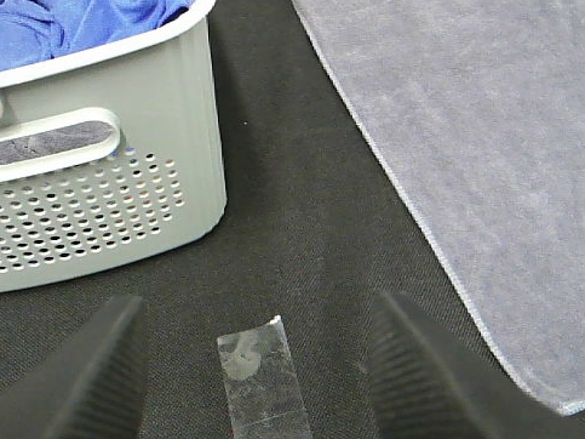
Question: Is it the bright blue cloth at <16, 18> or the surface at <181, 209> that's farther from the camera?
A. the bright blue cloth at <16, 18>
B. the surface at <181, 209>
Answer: A.

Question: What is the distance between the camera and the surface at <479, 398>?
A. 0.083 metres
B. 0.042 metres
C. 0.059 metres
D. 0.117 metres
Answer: A.

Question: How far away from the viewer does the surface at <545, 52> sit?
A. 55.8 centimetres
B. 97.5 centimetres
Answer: A.

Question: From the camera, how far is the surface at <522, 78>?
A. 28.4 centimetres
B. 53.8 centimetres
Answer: B.

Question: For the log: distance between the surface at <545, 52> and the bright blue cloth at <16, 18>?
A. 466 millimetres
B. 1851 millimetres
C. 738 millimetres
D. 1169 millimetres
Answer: A.

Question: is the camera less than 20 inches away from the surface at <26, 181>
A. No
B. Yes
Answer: B.

